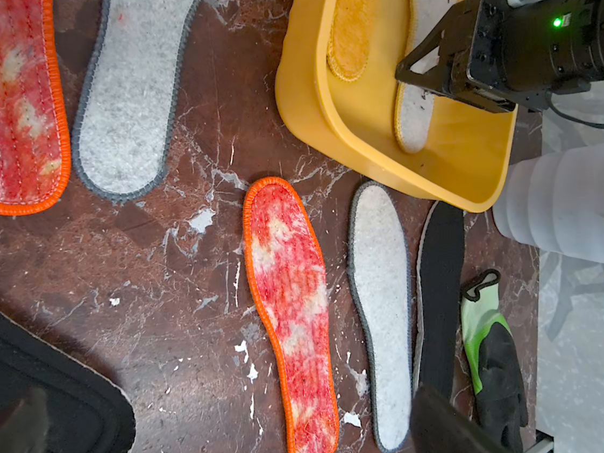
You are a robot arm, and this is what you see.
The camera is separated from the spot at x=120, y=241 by 8.5 inches.
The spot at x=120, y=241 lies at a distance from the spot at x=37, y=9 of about 5.3 inches.
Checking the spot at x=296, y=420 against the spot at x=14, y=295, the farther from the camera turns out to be the spot at x=296, y=420.
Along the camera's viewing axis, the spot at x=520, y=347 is 23.6 inches out.
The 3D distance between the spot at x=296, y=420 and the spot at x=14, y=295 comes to 9.2 inches.
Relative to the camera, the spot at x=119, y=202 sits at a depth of 8.4 inches.
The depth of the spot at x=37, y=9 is 6.6 inches.
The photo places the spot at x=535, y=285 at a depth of 24.6 inches.
